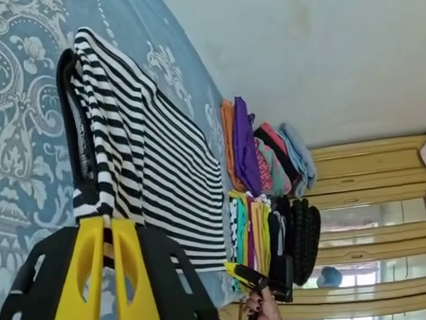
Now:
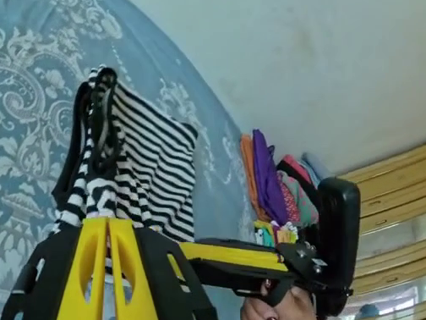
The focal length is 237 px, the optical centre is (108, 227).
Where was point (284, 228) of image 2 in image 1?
[258, 200]
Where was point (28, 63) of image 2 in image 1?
[2, 30]
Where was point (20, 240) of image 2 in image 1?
[9, 255]
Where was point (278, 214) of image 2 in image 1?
[253, 184]
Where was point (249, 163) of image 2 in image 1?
[228, 131]
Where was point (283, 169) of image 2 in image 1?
[260, 137]
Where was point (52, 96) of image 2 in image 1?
[32, 71]
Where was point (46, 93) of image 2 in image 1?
[25, 68]
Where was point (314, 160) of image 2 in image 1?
[292, 131]
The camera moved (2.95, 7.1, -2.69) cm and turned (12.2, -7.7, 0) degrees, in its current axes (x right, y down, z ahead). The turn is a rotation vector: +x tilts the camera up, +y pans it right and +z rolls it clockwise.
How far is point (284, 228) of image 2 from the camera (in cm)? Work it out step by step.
In image 1: (258, 200)
Lens distortion: too large to triangulate
Depth by eye ~ 97.2 cm
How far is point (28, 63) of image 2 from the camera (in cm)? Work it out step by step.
In image 1: (2, 30)
Lens distortion: too large to triangulate
Depth by eye ~ 35.3 cm
